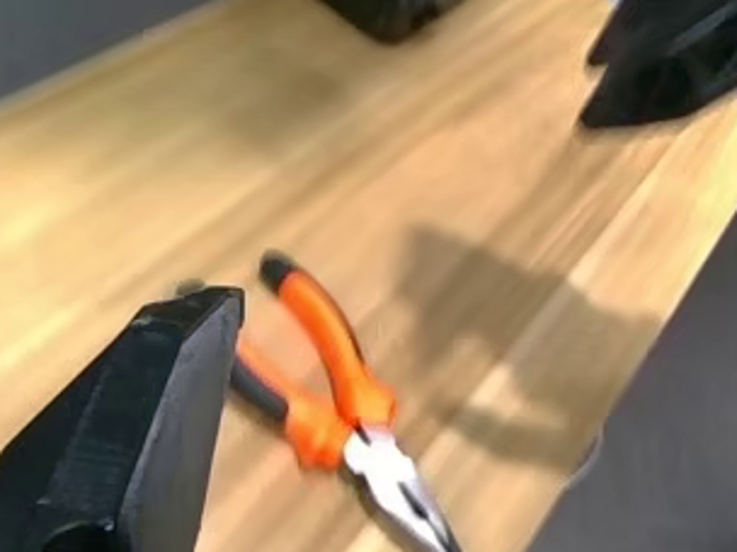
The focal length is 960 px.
- depth margin pixel <553, 332> over pixel <473, 456>: 5.9 centimetres
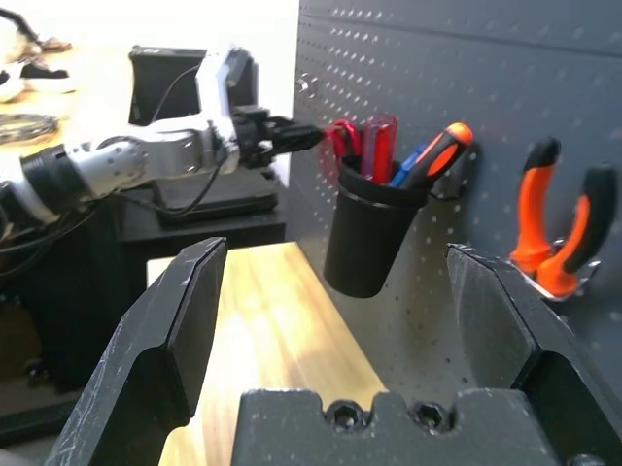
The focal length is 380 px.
- depth margin pixel <427, 106> over pixel <530, 198>: 13.8 centimetres
